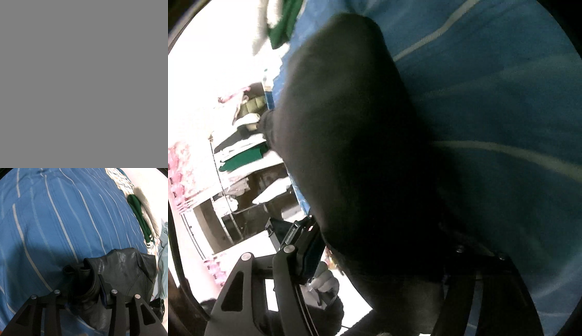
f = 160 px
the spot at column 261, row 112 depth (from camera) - 1.47 metres
